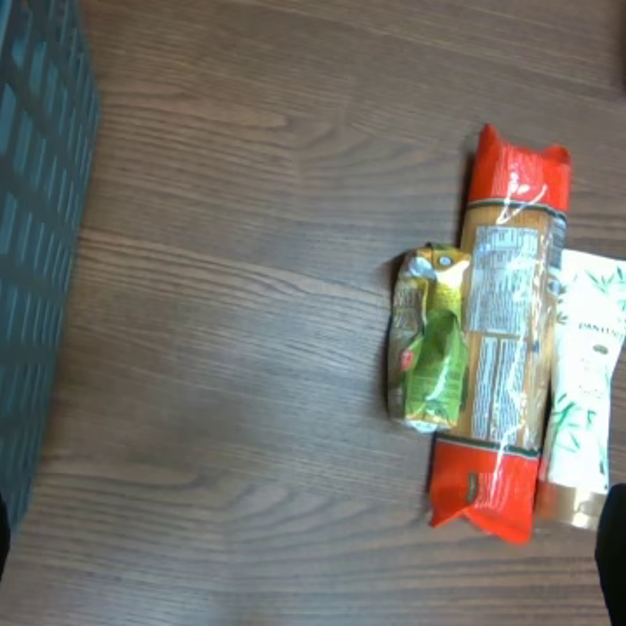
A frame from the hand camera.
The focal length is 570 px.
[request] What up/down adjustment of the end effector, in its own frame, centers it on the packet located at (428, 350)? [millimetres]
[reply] Move the gripper 123 millimetres down.
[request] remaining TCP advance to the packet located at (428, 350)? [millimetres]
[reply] Something like 270 millimetres.
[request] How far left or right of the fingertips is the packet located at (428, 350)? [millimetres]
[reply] Close to 93 millimetres right.
